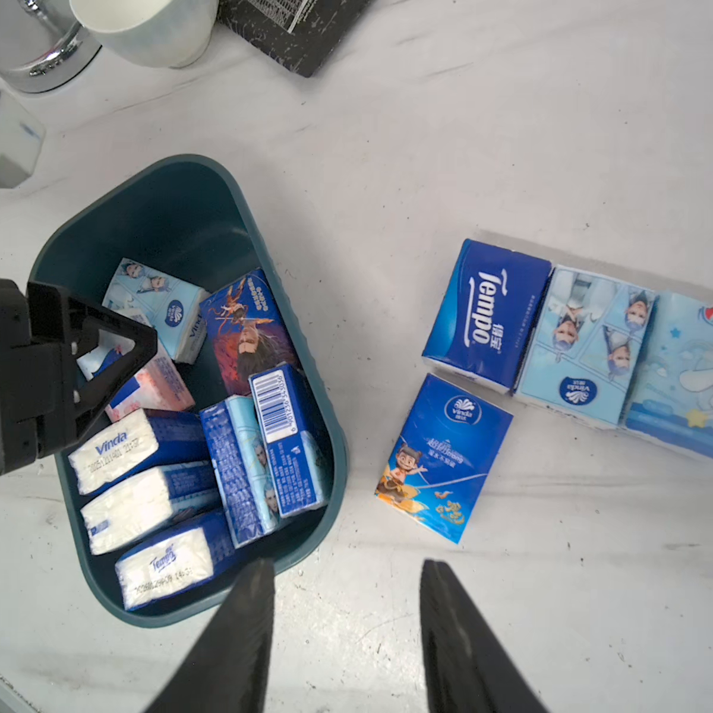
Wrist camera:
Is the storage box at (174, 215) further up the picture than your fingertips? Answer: Yes.
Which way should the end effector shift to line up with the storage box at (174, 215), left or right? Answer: The answer is left.
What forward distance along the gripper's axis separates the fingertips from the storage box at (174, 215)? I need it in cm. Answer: I'd say 24.1 cm.
